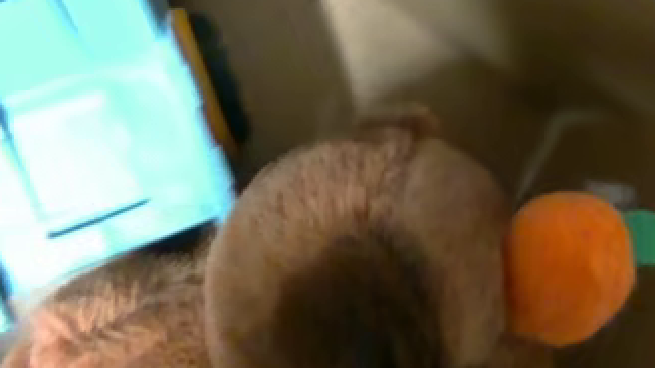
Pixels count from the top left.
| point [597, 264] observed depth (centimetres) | 9 |
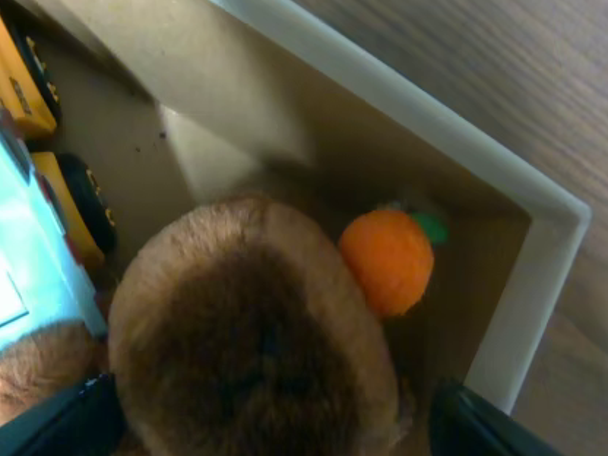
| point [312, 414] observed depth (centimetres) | 8 |
